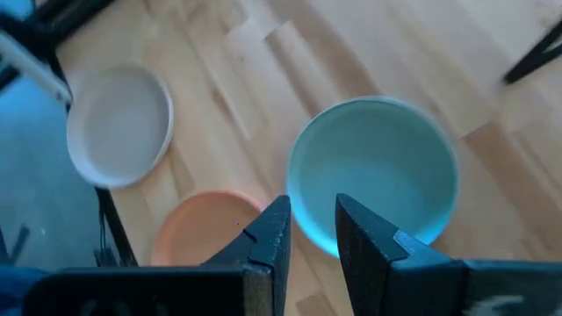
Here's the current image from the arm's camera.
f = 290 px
- Can you tell me the distance from the gripper's fingers to the off-white plate at (x=121, y=111) (mm)?
= 440
- my fingertips and the pale teal plate at (x=373, y=154): how far apart (mm)?
= 249
